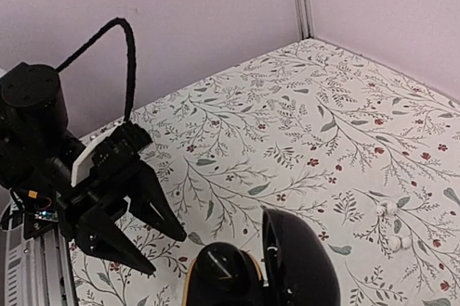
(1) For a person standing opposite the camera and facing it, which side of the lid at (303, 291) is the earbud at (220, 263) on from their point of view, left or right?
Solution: Right
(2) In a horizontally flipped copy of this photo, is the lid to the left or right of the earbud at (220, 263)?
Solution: Left
